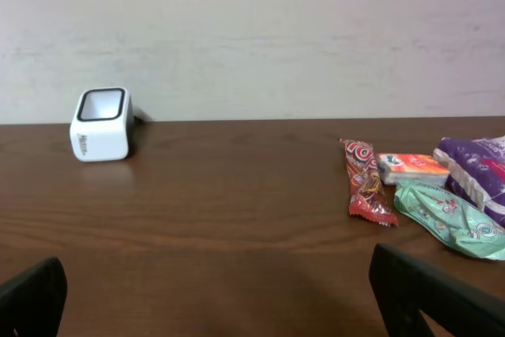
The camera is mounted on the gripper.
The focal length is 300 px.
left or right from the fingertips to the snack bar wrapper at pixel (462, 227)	right
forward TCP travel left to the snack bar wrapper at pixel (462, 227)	171 mm
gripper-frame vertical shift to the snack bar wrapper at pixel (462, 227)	down 104 mm
